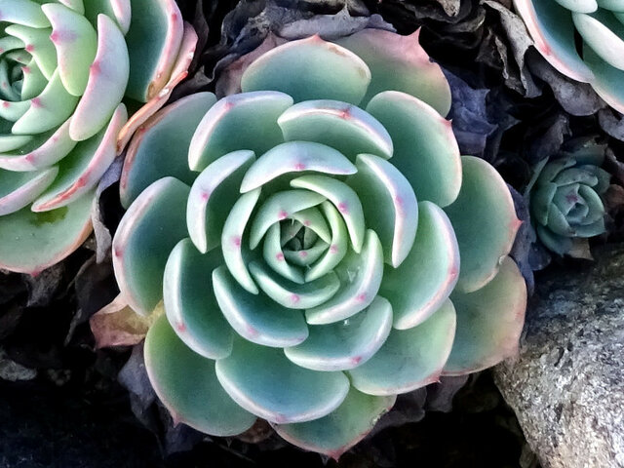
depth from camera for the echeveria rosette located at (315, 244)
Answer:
about 33.4 centimetres
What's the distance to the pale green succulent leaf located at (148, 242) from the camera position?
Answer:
about 33.0 centimetres
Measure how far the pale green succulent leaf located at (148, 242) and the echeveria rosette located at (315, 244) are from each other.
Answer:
about 4.8 centimetres
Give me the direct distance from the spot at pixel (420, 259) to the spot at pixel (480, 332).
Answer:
about 3.7 centimetres
